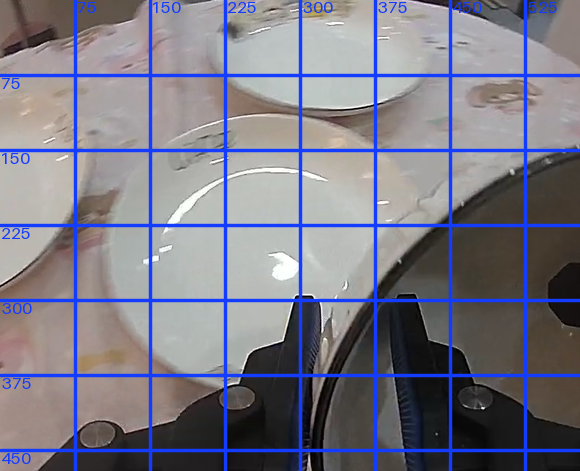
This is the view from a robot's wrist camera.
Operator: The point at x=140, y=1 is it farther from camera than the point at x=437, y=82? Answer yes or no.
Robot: yes
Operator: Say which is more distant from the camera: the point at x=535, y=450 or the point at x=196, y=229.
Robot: the point at x=196, y=229
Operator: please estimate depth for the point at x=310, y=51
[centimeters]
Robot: 44.1 cm
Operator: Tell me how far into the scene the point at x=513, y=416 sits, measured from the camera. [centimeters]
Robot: 7.0 cm
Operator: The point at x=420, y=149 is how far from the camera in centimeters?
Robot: 37.1 cm
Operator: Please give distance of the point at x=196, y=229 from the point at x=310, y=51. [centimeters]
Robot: 23.4 cm
